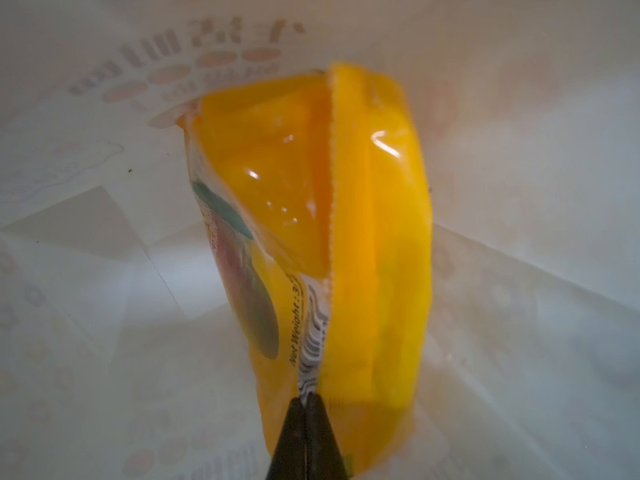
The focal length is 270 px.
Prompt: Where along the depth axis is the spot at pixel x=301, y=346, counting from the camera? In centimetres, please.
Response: 10.0

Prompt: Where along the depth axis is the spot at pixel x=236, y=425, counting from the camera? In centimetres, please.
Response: 16.9

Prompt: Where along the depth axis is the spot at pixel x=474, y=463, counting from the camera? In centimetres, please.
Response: 15.2

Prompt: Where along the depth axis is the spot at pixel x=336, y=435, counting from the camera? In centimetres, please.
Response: 10.0

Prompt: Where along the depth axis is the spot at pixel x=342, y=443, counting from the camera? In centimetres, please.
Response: 10.2

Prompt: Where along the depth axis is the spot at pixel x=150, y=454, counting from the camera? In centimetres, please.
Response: 16.3

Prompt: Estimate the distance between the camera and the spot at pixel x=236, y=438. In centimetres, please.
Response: 16.5

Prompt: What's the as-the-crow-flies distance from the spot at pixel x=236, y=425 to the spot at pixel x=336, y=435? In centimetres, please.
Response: 10.3

